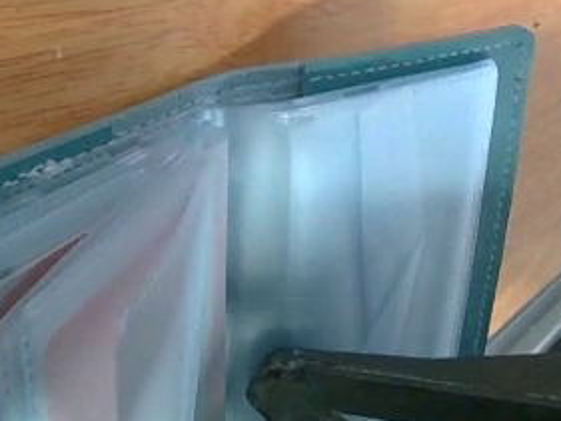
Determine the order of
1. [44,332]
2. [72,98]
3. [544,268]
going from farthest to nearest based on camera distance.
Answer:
[544,268] > [72,98] > [44,332]

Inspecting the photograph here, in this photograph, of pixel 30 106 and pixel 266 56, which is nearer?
pixel 30 106

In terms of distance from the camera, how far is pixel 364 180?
15.0 centimetres

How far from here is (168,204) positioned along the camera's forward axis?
0.119m

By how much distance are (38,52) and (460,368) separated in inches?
3.98

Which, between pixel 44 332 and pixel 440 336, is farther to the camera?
pixel 440 336

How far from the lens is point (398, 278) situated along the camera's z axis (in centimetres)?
16.9

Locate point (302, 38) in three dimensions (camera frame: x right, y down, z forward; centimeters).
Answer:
(0.4, -3.5, 15.7)

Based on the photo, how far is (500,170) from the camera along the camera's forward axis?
17.5 centimetres

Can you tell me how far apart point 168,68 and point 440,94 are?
56mm

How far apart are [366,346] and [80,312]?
0.296 feet

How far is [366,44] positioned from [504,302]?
0.182m

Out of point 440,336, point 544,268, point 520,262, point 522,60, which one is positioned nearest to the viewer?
point 522,60

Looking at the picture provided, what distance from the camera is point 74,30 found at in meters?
0.112

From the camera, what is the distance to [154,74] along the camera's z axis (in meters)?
0.127

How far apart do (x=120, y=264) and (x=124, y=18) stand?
39 mm

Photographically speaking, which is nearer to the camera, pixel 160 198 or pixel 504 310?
pixel 160 198

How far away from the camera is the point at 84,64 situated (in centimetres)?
11.5

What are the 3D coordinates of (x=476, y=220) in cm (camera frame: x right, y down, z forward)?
(4.4, 0.2, 17.8)

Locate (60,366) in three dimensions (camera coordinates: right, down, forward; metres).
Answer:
(-0.026, 0.018, 0.093)

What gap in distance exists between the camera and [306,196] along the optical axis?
0.468 feet

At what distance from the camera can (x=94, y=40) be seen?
115 millimetres

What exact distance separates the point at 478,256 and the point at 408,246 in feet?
0.088
